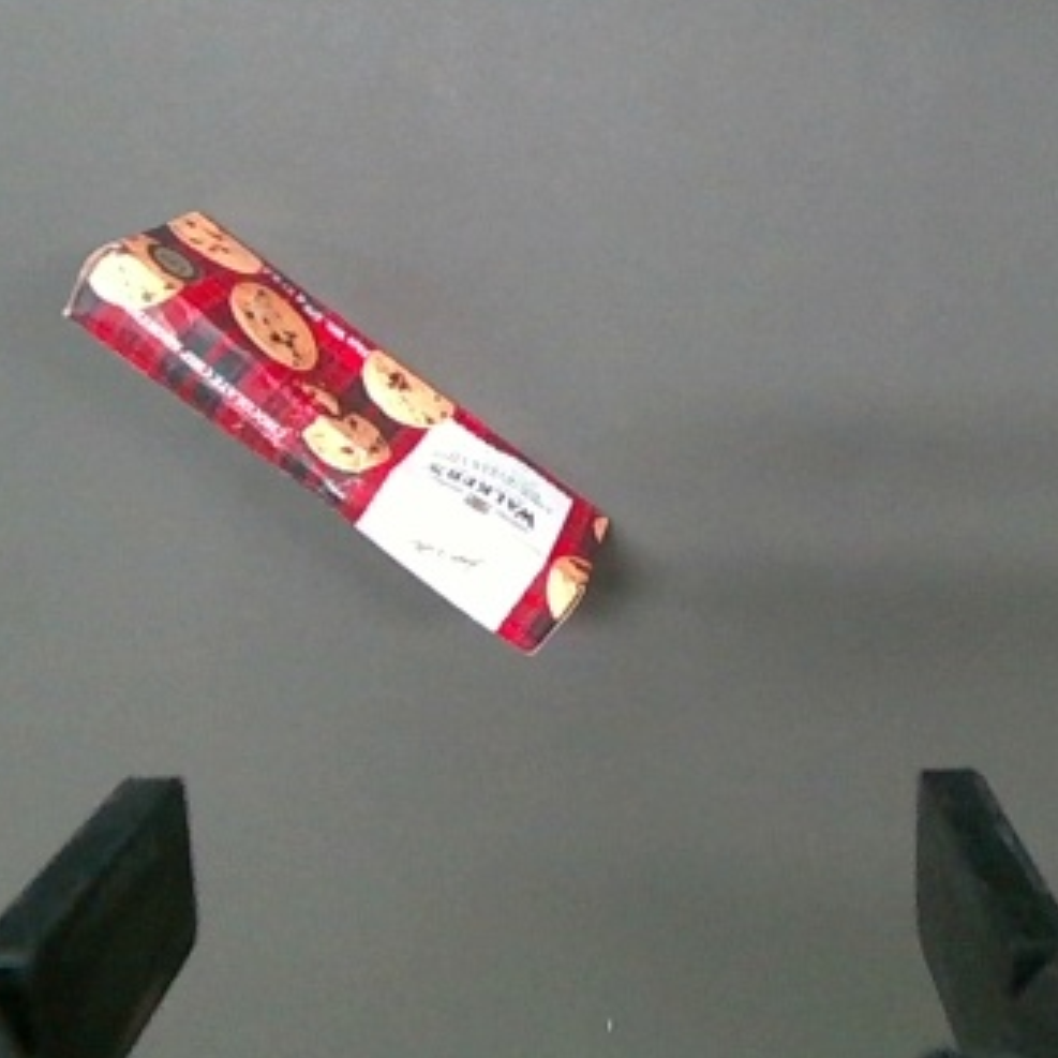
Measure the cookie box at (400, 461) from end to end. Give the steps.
Actual size ≈ 24.0 cm
Edges: (107, 244), (580, 595)
Apparent size = √((580 - 107)² + (595 - 244)²) = 589 px
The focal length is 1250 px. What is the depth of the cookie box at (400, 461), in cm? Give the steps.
Depth = focal length · actual size / apparent size = 1250 · 24.0 / 589 = 50.9 cm
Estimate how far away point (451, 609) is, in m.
0.578
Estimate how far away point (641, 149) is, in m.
0.538
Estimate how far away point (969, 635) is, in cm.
58.8
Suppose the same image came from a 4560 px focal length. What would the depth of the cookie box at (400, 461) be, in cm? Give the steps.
Depth = focal length · actual size / apparent size = 4560 · 24.0 / 589 = 185.8 cm
